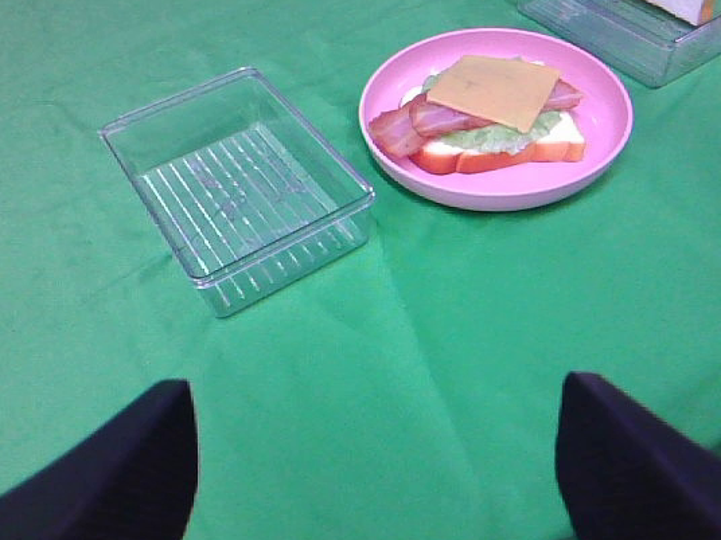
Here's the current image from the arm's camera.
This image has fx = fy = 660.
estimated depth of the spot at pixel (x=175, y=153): 0.55 metres.
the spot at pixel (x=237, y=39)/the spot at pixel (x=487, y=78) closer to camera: The spot at pixel (x=487, y=78).
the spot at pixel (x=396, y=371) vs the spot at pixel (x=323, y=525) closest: The spot at pixel (x=323, y=525).
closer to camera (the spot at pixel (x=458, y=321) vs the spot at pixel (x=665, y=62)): The spot at pixel (x=458, y=321).
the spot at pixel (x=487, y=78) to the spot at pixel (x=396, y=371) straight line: 0.26 metres.
